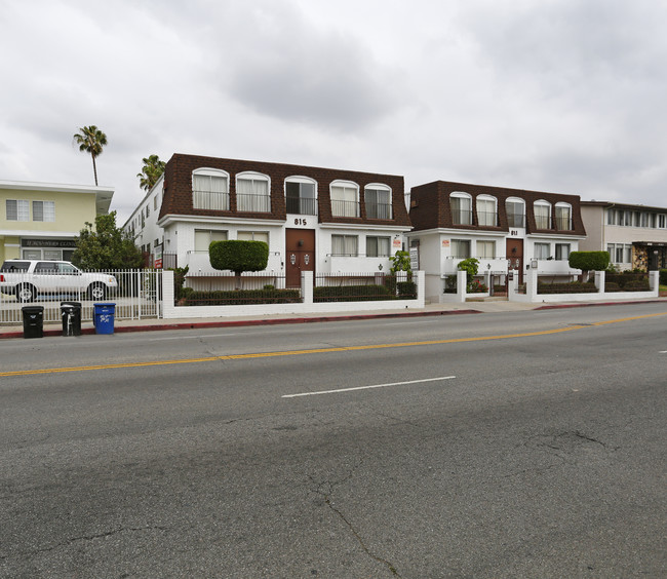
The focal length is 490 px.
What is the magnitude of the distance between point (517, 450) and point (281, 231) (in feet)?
81.4

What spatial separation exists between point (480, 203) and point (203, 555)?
34866mm

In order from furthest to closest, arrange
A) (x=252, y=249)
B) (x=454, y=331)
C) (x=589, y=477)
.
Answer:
(x=252, y=249) > (x=454, y=331) > (x=589, y=477)

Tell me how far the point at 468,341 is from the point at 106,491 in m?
9.81

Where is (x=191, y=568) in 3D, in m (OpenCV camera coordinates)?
(-0.82, 1.60, 2.79)

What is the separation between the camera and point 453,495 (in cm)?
366

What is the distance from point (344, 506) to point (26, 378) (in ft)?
21.4

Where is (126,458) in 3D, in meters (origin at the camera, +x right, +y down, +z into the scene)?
(-1.85, 1.51, 4.36)

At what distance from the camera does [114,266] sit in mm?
31156

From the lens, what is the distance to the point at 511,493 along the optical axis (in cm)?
371

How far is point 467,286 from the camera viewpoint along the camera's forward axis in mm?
30891

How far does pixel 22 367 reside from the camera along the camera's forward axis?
8.78 m

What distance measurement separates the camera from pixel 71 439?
15.8ft

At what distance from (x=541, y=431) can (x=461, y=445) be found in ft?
3.37

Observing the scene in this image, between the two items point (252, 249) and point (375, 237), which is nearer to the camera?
point (252, 249)

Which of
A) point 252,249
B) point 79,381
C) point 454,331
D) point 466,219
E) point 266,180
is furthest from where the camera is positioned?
point 466,219

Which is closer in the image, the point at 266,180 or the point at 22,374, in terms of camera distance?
the point at 22,374

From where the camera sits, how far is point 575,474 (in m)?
4.05

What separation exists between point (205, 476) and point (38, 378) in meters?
5.24

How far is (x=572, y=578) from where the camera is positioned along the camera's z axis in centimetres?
275

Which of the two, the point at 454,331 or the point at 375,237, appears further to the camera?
the point at 375,237

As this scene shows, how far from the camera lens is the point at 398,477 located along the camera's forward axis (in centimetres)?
395

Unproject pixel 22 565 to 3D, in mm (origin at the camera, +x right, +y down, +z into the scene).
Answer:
(-1802, 1594, 2812)
